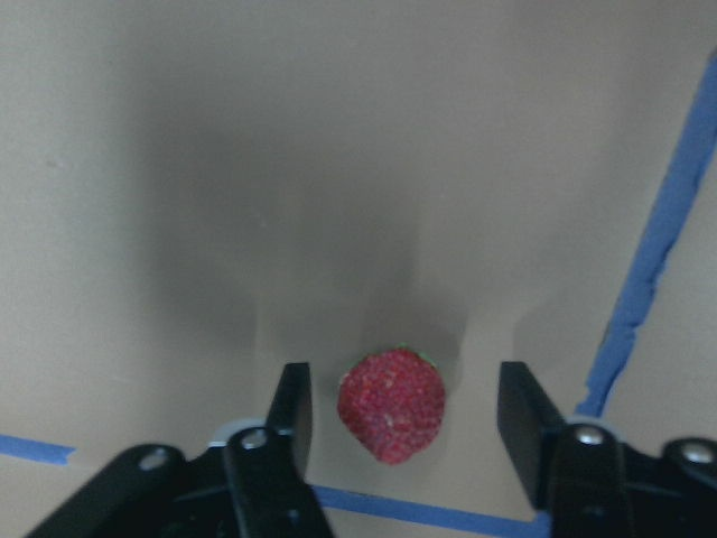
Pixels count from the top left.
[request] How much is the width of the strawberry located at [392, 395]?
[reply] approximately 3.1 cm
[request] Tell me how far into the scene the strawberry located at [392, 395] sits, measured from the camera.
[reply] approximately 15.5 cm
